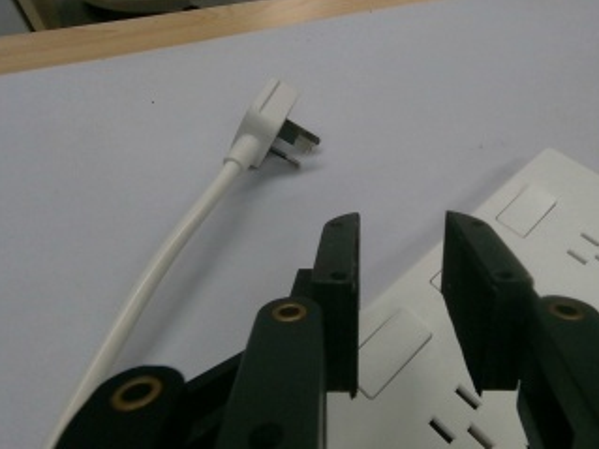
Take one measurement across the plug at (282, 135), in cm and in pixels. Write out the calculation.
Actual size ≈ 3.6 cm
Opposite edges: (244, 116), (311, 150)
Size in the image = √((311 - 244)² + (150 - 116)²) = 75 px
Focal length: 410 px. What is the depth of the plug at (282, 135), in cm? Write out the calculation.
Distance = focal length × actual size / size in the image = 410 × 3.6 / 75 = 19.7 cm
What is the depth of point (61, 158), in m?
0.203
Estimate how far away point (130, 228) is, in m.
0.180
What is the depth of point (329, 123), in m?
0.238
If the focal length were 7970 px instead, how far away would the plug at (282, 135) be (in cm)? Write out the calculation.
Distance = focal length × actual size / size in the image = 7970 × 3.6 / 75 = 382.6 cm
